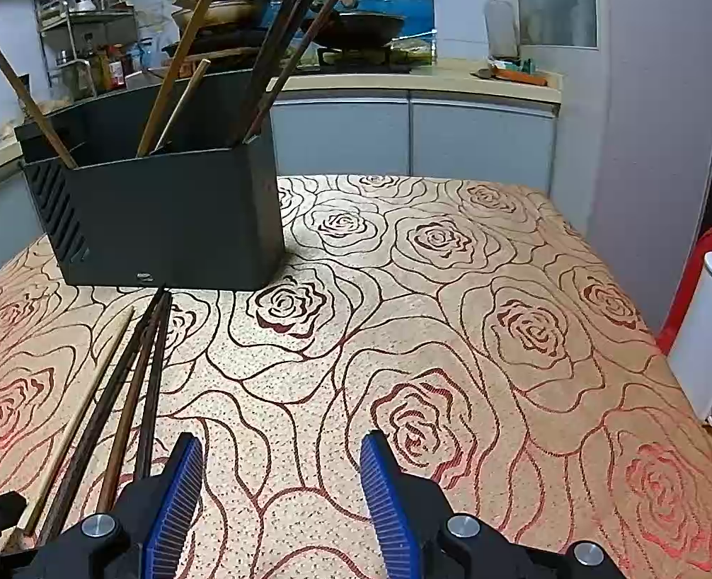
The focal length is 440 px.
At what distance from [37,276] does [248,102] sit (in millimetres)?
309

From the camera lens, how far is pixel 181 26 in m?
1.141

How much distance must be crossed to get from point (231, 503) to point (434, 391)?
0.126m

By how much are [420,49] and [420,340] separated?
146.8cm

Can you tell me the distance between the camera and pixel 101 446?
0.195m

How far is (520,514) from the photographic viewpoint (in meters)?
0.169

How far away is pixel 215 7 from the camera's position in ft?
3.540

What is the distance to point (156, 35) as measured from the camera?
1.426 metres

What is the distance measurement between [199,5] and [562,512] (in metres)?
0.330

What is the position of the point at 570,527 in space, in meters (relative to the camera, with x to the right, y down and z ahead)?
(0.104, 0.103, 0.161)

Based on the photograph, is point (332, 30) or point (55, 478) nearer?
point (55, 478)

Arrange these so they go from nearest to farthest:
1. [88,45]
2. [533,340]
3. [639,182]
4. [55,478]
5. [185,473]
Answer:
1. [185,473]
2. [55,478]
3. [533,340]
4. [639,182]
5. [88,45]

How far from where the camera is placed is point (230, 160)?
27.2 cm

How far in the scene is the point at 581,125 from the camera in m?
0.831

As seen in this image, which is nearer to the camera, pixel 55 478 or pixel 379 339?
pixel 55 478

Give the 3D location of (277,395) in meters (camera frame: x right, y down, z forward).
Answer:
(-0.043, 0.059, 0.234)

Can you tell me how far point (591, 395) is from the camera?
0.233 metres

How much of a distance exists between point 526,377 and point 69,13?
1.603 meters

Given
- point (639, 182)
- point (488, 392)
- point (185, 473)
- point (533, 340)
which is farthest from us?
point (639, 182)

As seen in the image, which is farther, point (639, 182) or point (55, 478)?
point (639, 182)

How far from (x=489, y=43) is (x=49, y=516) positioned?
166.6 centimetres

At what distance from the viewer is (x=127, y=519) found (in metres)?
0.072

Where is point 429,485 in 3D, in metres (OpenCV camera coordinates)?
(0.019, 0.045, 0.094)
